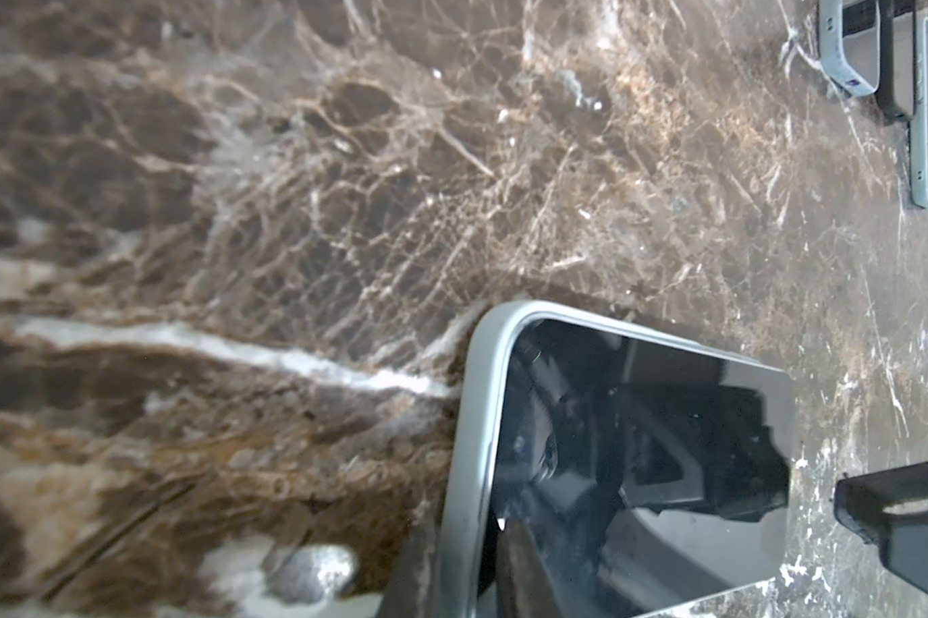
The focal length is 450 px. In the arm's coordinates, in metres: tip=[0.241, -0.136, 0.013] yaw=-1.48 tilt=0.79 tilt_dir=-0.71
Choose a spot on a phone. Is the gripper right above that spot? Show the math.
Phone: at (621, 442)
Going straight down, the gripper lands at: (461, 551)
Gap right in the image ≈ 0.052 m
Gap up in the image ≈ 0.012 m
Image right, in the arm's axes = (cos(yaw), sin(yaw)) = (cos(-1.48), sin(-1.48)) = (0.091, -0.996)
Image up, in the arm's axes = (-sin(yaw), cos(yaw)) = (0.996, 0.091)
Move = gap right * image right + gap up * image up = 0.052 * (0.091, -0.996) + 0.012 * (0.996, 0.091) = (0.017, -0.051) m
Goal = tip + move = (0.241, -0.136) + (0.017, -0.051) = (0.258, -0.187) m
Distance to move = sqrt(0.017^2 + (-0.051)^2) = 0.054 m
Lined up (within 0.02 m)? 0.054 >= 0.02, so no
